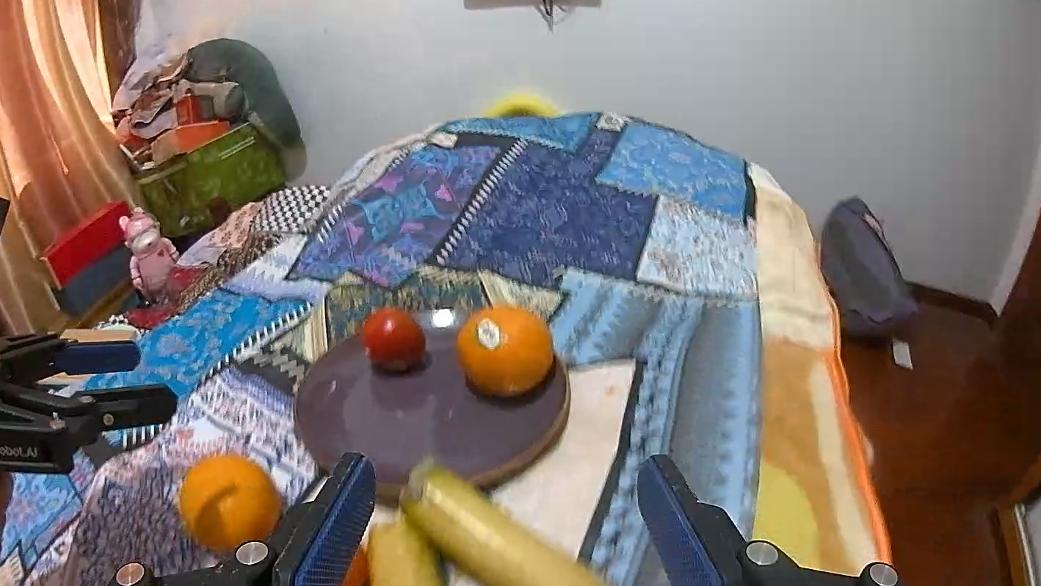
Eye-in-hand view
Find the true width of the red tomato near x=392, y=338. [mm] Roughly is fine. Don't use digits.
Answer:
Forty-four millimetres
What distance is the grey backpack from the camera at? [mm] Roughly is fine. Don't use digits.
Answer:
One thousand eighteen millimetres
Depth to the red tomato near x=392, y=338, please. [mm] Roughly is fine. Don't use digits.
Answer:
Three hundred twenty-nine millimetres
Nearer to camera: the dark purple plate, or the pink toy near x=151, y=262?
Answer:
The dark purple plate
